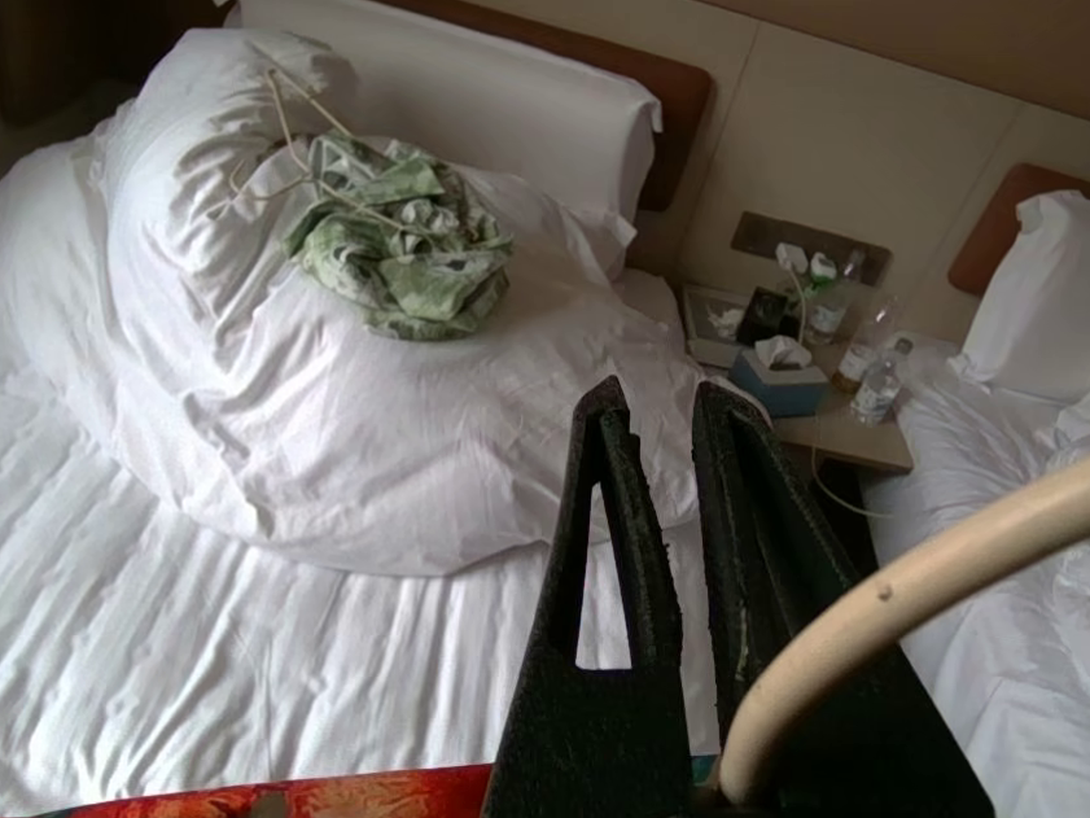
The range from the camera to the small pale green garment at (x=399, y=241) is 0.971 m.
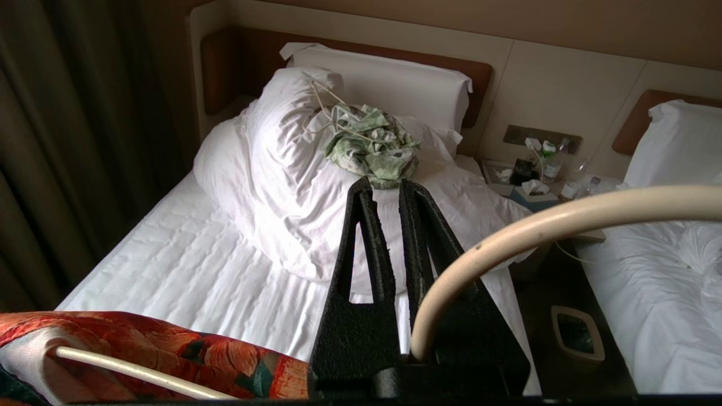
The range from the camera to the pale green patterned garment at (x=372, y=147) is 0.973 m.
